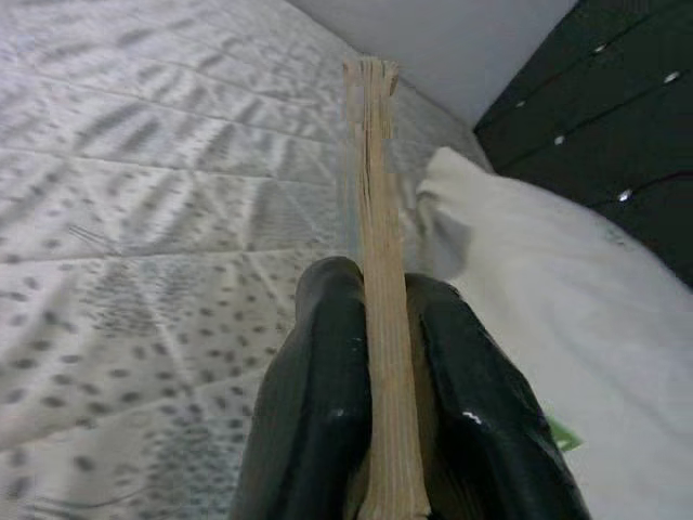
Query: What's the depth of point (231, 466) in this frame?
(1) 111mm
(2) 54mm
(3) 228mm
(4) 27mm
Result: 3
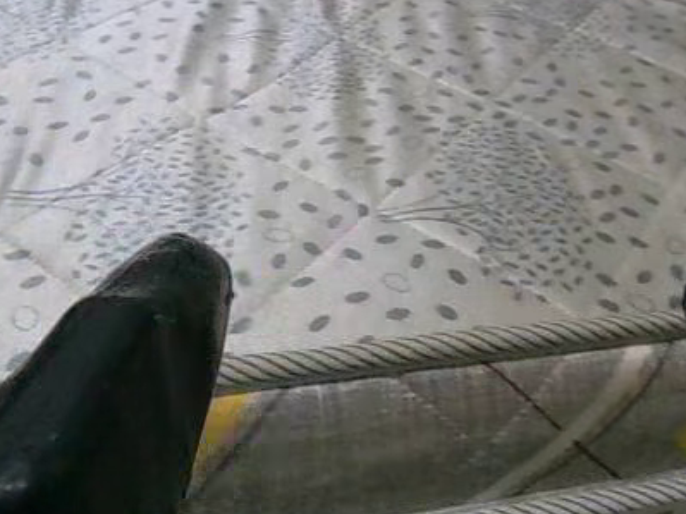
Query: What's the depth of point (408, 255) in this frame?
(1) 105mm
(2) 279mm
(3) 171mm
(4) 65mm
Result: 2
